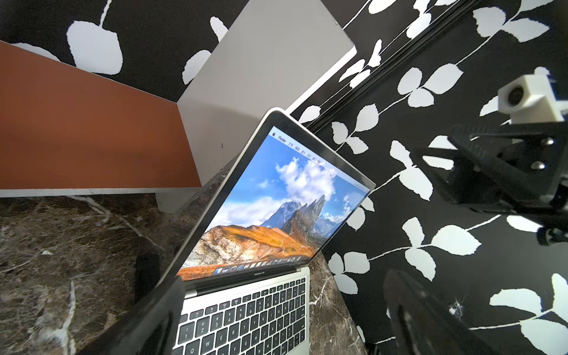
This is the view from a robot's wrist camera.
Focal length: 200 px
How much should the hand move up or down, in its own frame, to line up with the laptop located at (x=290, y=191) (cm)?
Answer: Move 3 centimetres down.
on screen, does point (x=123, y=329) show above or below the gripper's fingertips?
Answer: Point (x=123, y=329) appears below the gripper's fingertips in the picture.
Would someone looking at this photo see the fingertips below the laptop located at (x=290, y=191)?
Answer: Yes.
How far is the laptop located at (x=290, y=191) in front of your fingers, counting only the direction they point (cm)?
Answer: It's 12 centimetres.
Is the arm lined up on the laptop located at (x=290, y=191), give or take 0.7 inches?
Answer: No.
